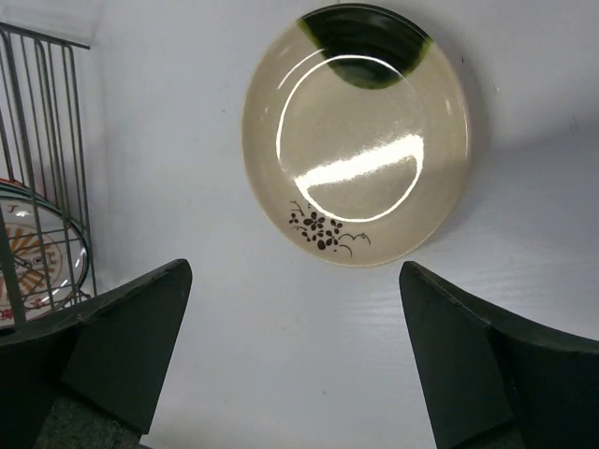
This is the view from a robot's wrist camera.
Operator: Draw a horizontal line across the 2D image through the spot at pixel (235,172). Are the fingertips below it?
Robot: yes
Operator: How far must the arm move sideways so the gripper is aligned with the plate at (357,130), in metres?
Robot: 0.035 m to the right
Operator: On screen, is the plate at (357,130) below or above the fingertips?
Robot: above
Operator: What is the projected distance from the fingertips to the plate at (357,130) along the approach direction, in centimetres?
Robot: ~10.4 cm
